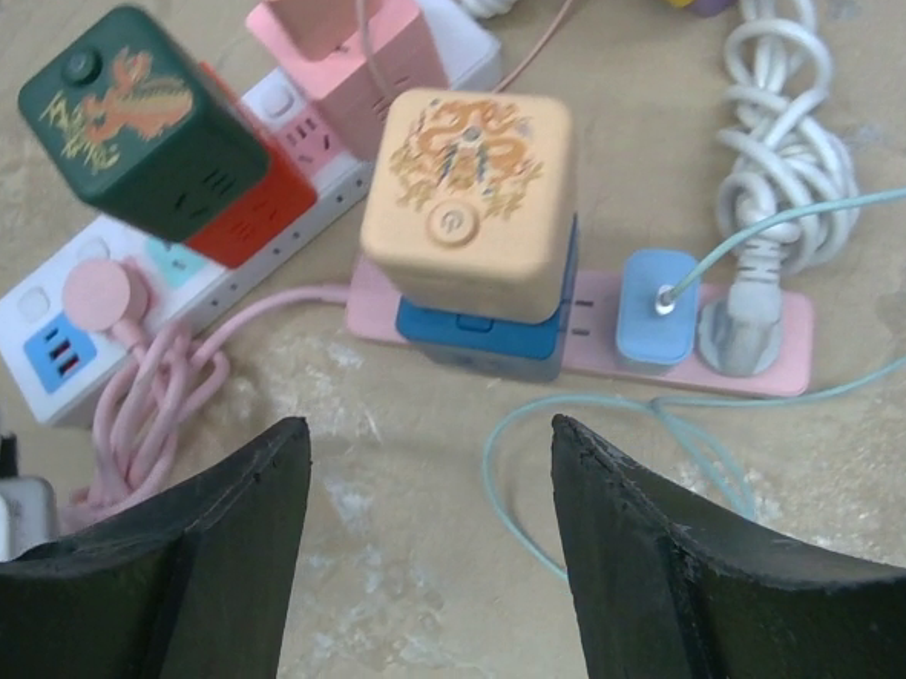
<question>If the photo were rotated 180 degrees, which side of the pink adapter seen at (351, 48) would the light blue plug seen at (656, 304) be on, right or left?</question>
<answer>left</answer>
<question>If this image is rotated 90 degrees clockwise, would the grey plug seen at (736, 334) end up above or below the gripper?</question>
<answer>below</answer>
<question>If you rotated this photo by 180 degrees, would the white power strip seen at (66, 327) be the lower of the two, compared with the pink adapter seen at (351, 48)?</question>
<answer>no</answer>
<question>If this image were projected onto a thin screen and watched from behind the screen, would the pink adapter seen at (351, 48) appear to the left or right of the grey plug seen at (736, 334)?</question>
<answer>right</answer>
<question>In the camera image, which way does the gripper travel when it goes straight from the white power strip seen at (66, 327) over to the pink strip seen at (770, 367): right or left?</question>
<answer>right</answer>
<question>If a scanner swept across the photo starting from its right edge, which would it reach first, the round pink plug seen at (98, 291) or the pink strip seen at (770, 367)?</question>
<answer>the pink strip</answer>
